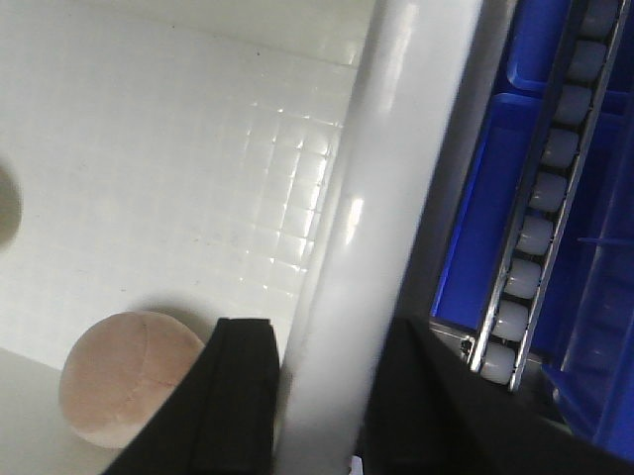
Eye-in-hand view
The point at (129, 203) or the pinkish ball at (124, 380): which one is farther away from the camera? point at (129, 203)
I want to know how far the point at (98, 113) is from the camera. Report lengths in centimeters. 33.4
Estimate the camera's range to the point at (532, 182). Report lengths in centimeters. 38.7
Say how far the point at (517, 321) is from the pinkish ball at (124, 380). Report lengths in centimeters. 28.7
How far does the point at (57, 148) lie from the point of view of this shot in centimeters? 34.3
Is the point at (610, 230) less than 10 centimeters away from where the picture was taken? No.
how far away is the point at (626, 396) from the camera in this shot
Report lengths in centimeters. 23.5
